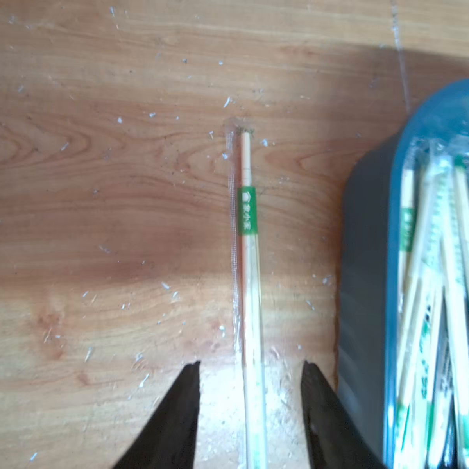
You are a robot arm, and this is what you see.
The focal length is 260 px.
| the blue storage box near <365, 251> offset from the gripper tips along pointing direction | 0.052 m |
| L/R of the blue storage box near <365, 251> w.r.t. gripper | right |
